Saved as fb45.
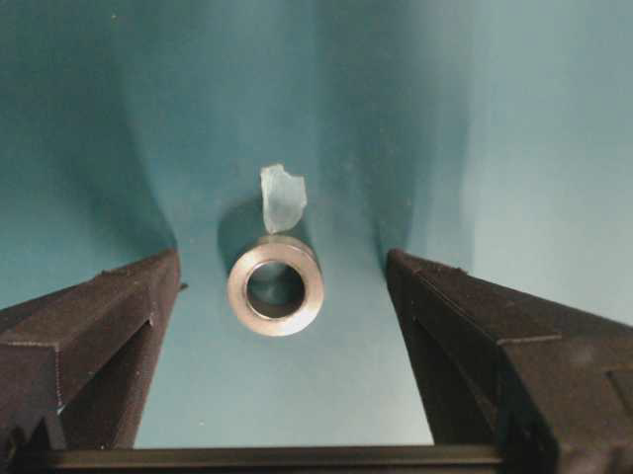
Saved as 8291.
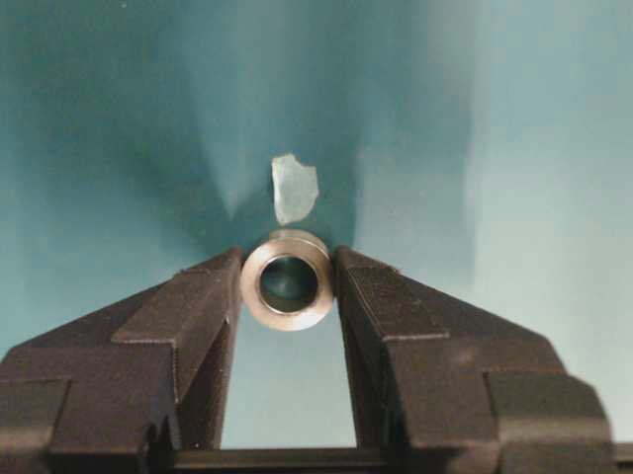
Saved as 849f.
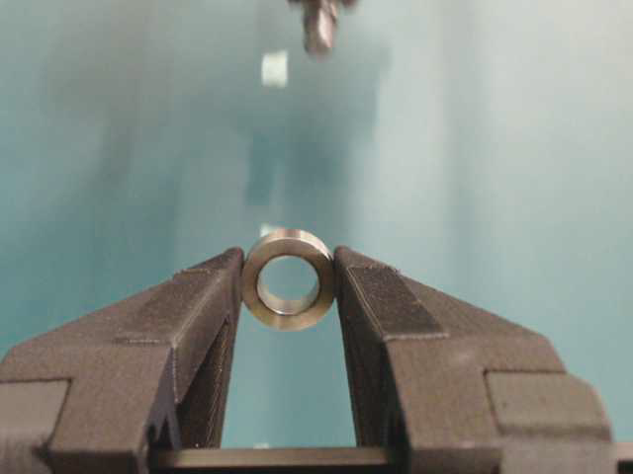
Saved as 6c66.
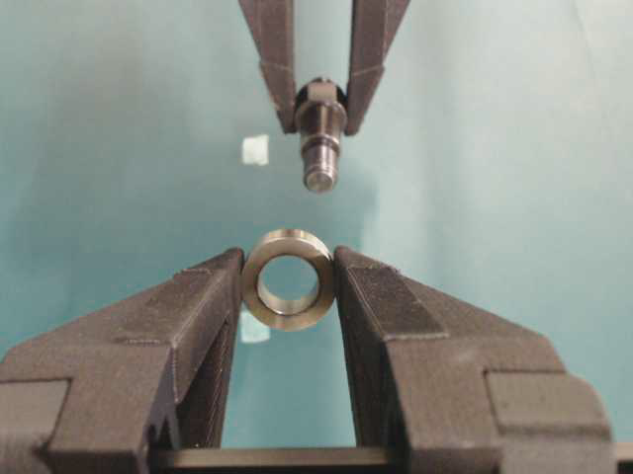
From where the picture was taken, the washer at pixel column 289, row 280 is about 9.5in away.
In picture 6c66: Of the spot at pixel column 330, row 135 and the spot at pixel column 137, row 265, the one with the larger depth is the spot at pixel column 137, row 265.
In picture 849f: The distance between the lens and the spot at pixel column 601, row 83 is 11.1in.
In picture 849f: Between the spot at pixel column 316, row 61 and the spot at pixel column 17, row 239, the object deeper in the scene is the spot at pixel column 316, row 61.
